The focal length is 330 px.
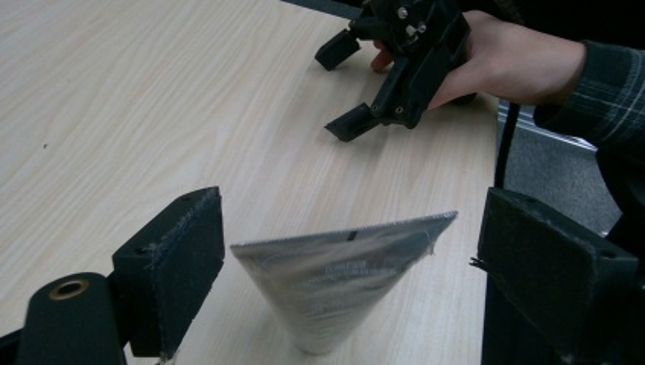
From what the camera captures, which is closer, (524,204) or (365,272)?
(524,204)

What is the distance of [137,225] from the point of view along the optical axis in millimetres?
235

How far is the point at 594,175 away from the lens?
3.764 feet

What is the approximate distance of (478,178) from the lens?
11.17 inches

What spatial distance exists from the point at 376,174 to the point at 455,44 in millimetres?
115

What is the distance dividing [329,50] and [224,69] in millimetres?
106

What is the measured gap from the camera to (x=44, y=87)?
0.30 meters

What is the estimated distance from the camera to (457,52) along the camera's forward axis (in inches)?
9.67

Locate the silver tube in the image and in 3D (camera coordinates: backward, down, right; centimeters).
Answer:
(343, 286), at (-11.0, 3.5, 0.7)

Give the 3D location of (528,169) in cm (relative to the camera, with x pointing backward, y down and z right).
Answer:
(-113.8, -4.6, 71.4)

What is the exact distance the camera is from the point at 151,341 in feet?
0.21

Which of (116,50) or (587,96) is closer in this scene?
(587,96)

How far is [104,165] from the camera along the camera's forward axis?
10.19 inches

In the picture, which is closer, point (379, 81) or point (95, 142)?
point (95, 142)

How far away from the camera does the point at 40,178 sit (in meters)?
0.25

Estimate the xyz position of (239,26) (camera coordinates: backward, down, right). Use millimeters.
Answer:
(-368, -175, -93)

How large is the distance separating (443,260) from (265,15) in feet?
1.07

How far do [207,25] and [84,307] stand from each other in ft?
1.24
